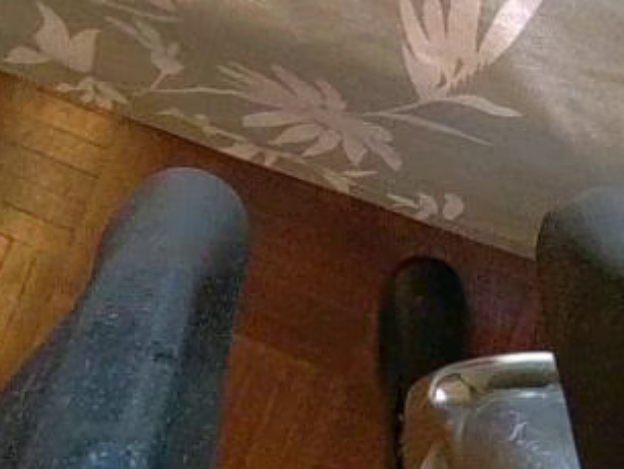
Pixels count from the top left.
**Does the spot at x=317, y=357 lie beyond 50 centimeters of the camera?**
yes

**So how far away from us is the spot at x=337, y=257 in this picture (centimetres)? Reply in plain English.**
Its depth is about 68.8 centimeters.

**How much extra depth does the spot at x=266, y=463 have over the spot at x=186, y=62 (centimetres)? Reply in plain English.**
About 37.0 centimeters further away.

